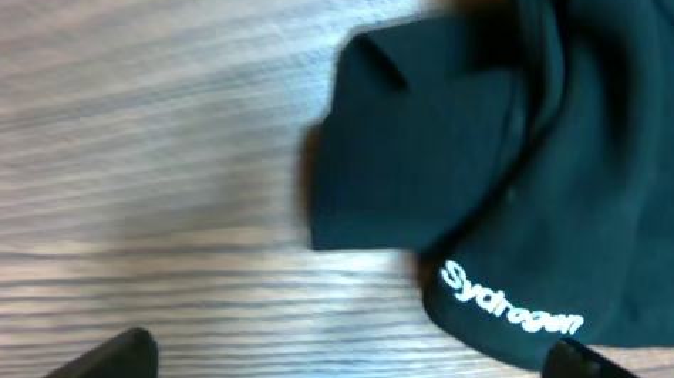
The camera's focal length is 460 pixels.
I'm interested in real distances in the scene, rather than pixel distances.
- Compute the norm of the vector from the point at (236, 303) to the point at (280, 149).
- Roughly 61 millimeters in a straight line.
- Work out how far the point at (330, 259) is from the camera's viewpoint.
- The depth is 182 millimeters.
- Quick one: depth of the point at (238, 137)?
- Estimated at 177 millimeters.
- The point at (33, 293) is how far from the camera?
- I'd estimate 171 millimeters.
- How far away from the viewer does the point at (61, 118) sit?
- It's roughly 170 millimeters from the lens.
- In this picture, how far from the camera is the point at (280, 149)?
- It's 178 millimeters away.
